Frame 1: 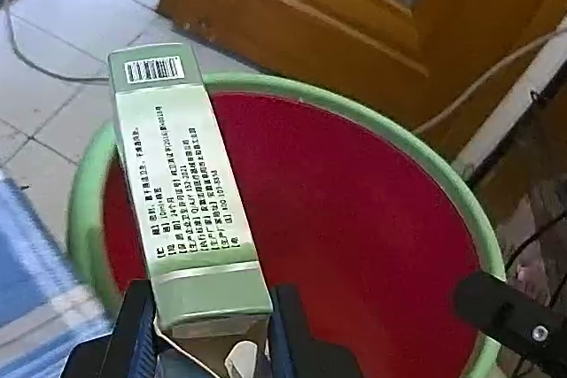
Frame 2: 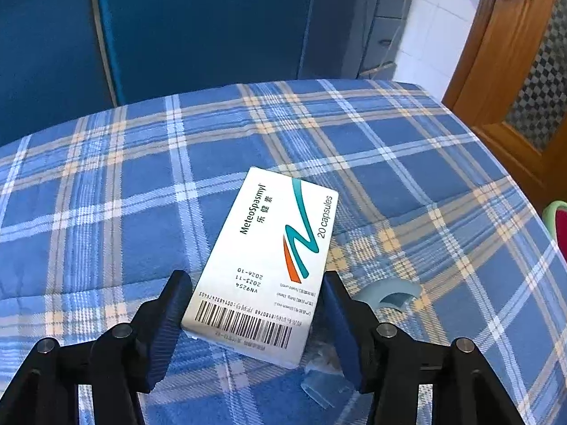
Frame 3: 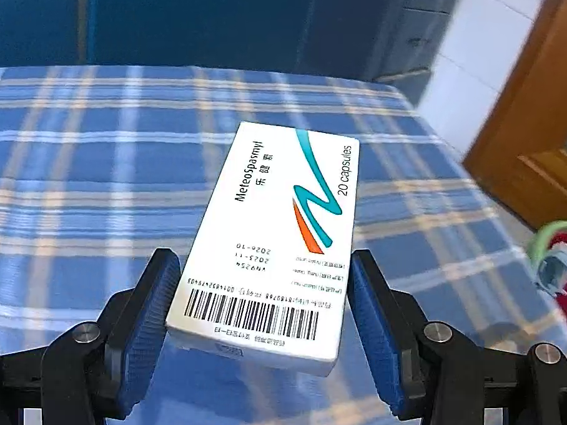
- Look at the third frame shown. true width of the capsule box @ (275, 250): 0.048 meters
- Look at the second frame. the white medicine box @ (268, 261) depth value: 0.114 meters
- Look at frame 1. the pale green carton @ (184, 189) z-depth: 0.127 meters
